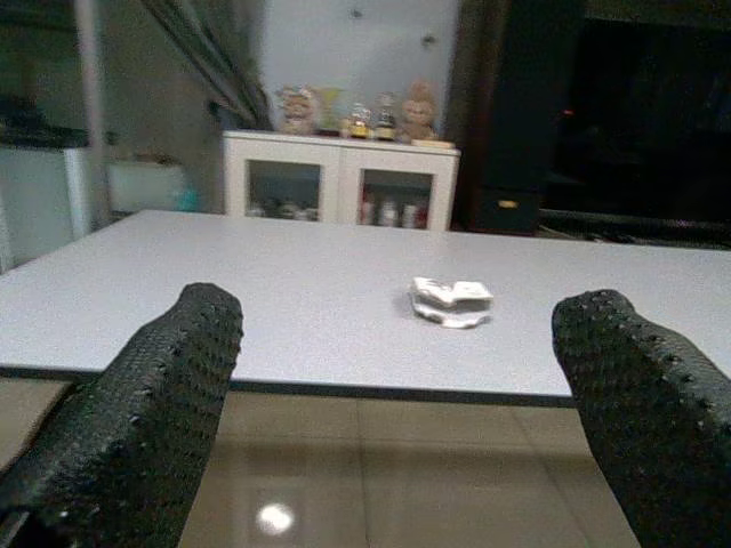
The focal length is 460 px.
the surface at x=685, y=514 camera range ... 7cm
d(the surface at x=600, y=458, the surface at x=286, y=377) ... 36cm
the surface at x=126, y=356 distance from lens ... 7cm
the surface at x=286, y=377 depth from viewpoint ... 42cm
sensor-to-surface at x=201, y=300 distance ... 9cm
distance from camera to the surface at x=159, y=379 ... 7cm
